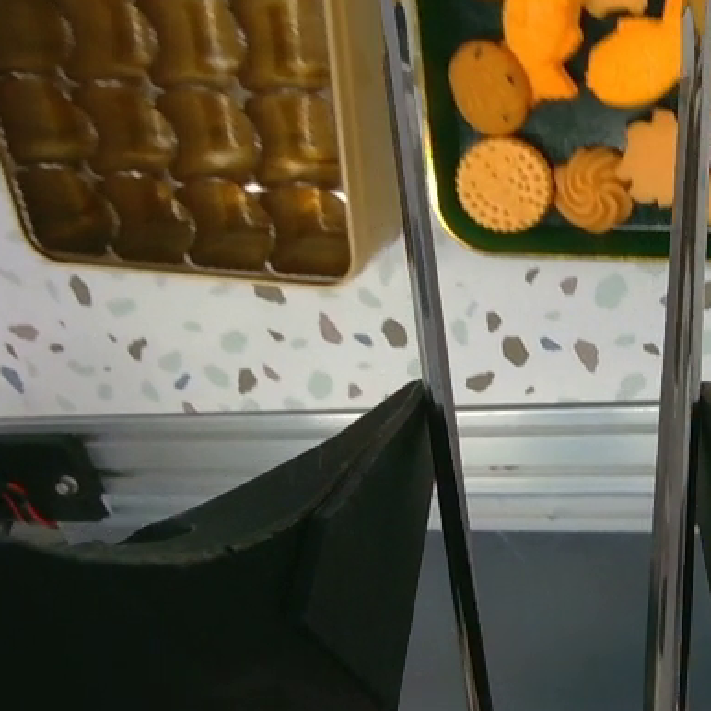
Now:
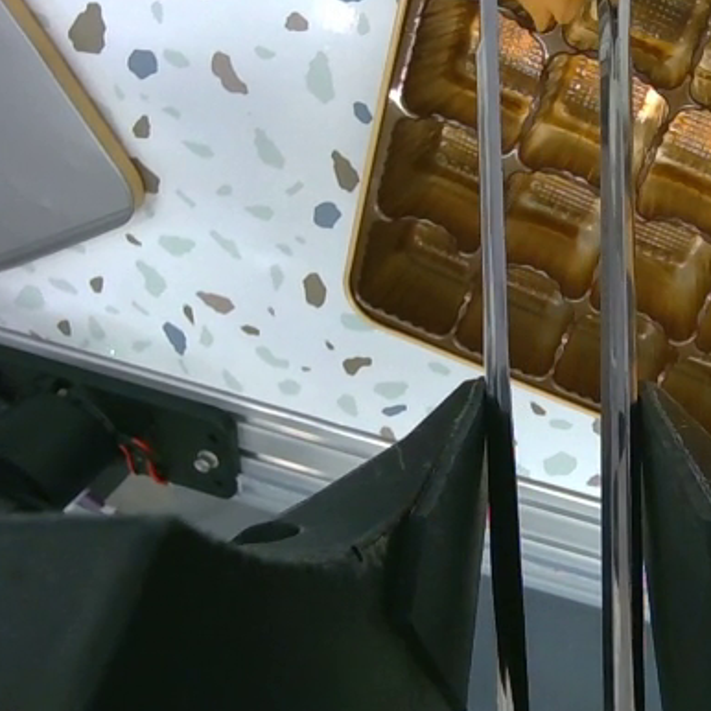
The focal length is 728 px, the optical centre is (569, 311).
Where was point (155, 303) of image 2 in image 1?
out of view
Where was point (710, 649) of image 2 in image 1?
on the gripper
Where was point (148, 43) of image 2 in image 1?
out of view
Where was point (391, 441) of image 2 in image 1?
[193, 414]
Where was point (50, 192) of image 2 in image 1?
out of view
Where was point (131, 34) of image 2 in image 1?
out of view
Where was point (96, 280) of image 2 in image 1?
out of view
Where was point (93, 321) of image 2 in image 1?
out of view
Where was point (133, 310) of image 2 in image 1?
out of view
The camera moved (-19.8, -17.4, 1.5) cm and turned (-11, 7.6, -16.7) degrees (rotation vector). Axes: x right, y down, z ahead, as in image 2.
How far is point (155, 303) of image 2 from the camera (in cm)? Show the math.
In image 1: out of view, so can't triangulate
Estimated depth ≈ 39.1 cm
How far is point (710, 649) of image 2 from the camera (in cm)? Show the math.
In image 1: it moves with the camera, so can't triangulate
Estimated depth ≈ 6.9 cm
